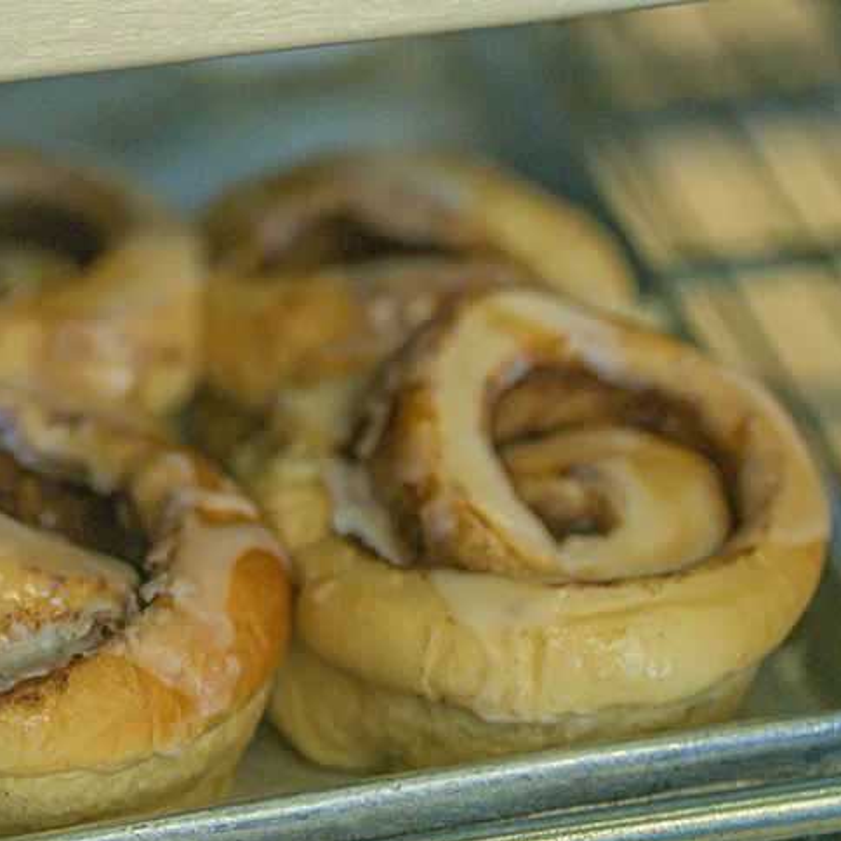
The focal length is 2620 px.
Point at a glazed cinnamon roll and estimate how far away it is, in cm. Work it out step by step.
Location: (532, 539)
Edges: (303, 586), (819, 482)
Size in pixels = √((819 − 303)² + (586 − 482)²) = 526 px
Real size ≈ 9.5 cm
Distance from the camera = focal length × real size ÷ size in pixels = 2620 × 9.5 ÷ 526 = 47.3 cm
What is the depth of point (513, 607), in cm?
45.2
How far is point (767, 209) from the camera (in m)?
0.637
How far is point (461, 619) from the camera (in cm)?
45.2
